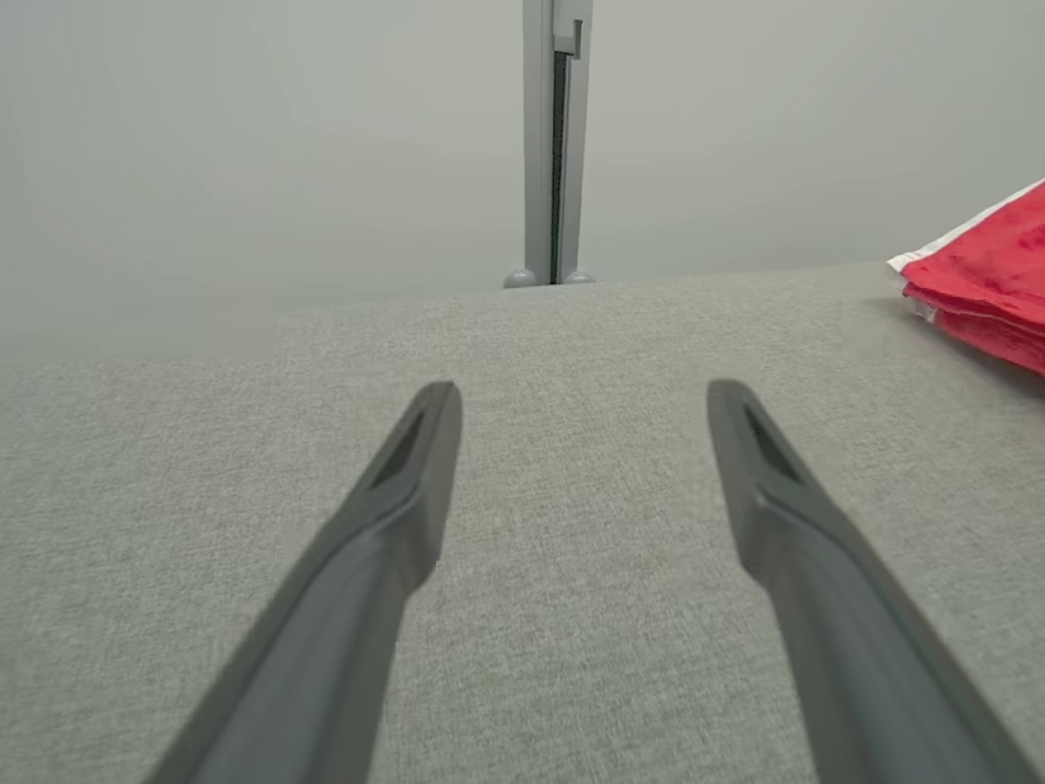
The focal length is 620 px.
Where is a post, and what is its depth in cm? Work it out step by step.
Location: (551, 61)
Endpoints: (524, 77), (587, 80)
Apparent size = √((587 − 524)² + (80 − 77)²) = 63 px
Physical size ≈ 6.6 cm
Depth = focal length × physical size ÷ apparent size = 620 × 6.6 ÷ 63 = 65.0 cm
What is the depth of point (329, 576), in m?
0.07
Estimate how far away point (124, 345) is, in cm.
33.2
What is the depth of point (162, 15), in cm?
53.3
